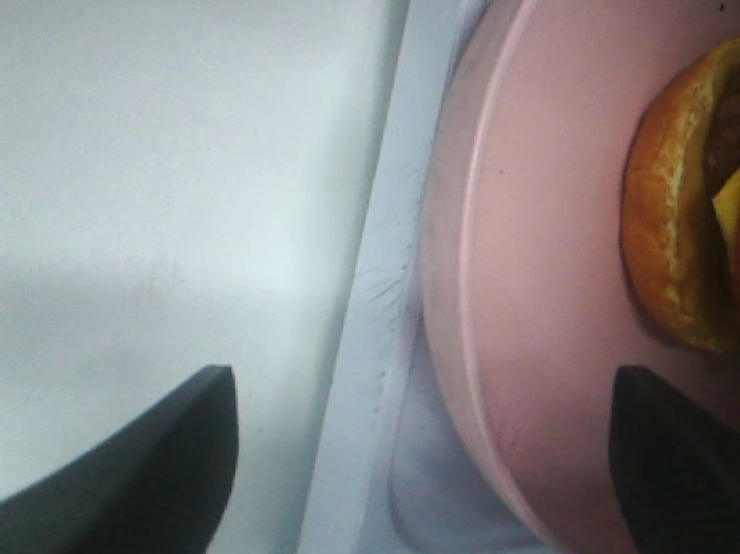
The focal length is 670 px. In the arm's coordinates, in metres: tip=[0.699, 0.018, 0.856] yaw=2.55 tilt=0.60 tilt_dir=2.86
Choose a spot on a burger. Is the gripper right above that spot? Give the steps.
Burger: pixel (680, 212)
Where the gripper would land: (233, 283)
Offset right in the picture ≈ 0.107 m
Offset up in the picture ≈ 0.025 m
Picture right, in the arm's axes = (cos(yaw), sin(yaw)) = (cos(2.55), sin(2.55)) = (-0.830, 0.558)
Picture up, in the arm's axes = (-sin(yaw), cos(yaw)) = (-0.558, -0.830)
Move = offset right · picture right + offset up · picture up = 0.107 · (-0.830, 0.558) + 0.025 · (-0.558, -0.830) = (-0.103, 0.039) m
Goal = tip + move = (0.699, 0.018) + (-0.103, 0.039) = (0.596, 0.057) m
Length of the move = √((-0.103)² + 0.039²) = 0.110 m
Lined up (within 0.02 m)? 0.110 ≥ 0.02, so no
